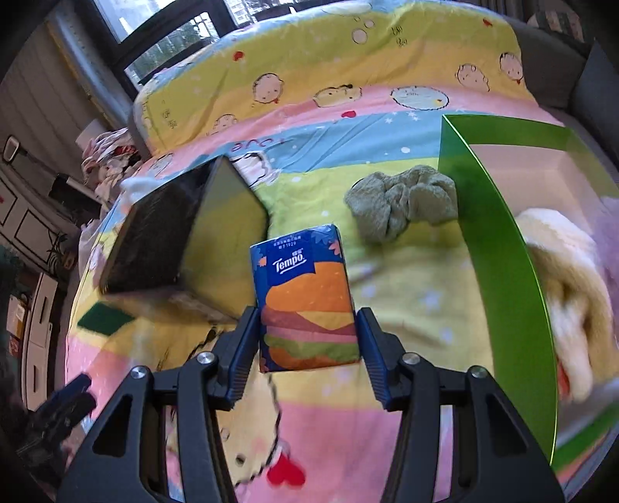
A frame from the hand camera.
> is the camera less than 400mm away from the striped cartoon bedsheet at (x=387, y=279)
Yep
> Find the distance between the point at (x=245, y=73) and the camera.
~38.4cm
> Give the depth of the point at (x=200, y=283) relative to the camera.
~13.4cm
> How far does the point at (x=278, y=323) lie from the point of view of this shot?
~10.5cm
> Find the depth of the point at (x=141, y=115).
~42.9cm
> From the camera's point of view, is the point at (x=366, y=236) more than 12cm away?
Yep
